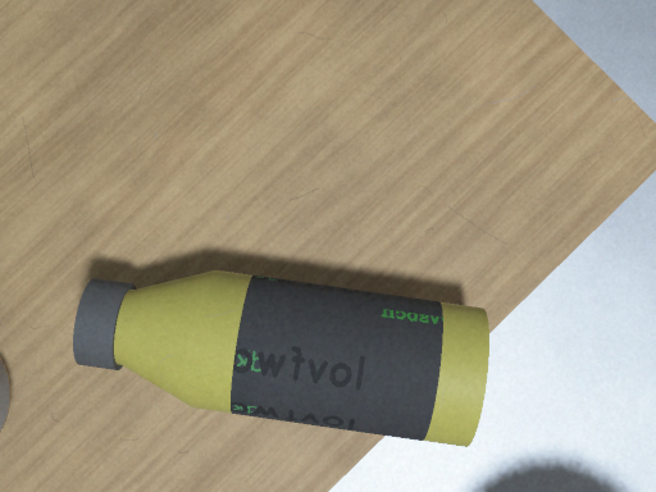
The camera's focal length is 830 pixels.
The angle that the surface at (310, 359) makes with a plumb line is 88°.
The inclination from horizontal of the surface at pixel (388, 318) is 41°.
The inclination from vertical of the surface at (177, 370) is 54°.
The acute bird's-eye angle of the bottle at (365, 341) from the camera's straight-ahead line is 83°.
